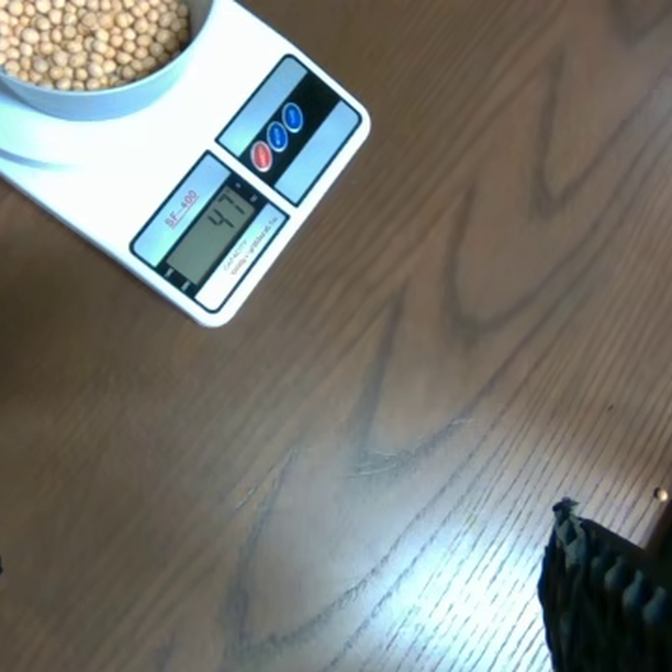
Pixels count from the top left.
Image up/down needed from the tool axis for the bowl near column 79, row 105: Up.
alignment offset from the tool axis to the scale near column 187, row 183: Left 0.04 metres / up 0.01 metres.
gripper advance to level with the scale: 0.24 metres.
the bowl forward offset from the gripper tips along the approach axis: 0.20 metres.
the bowl horizontal side vs hand: Left.
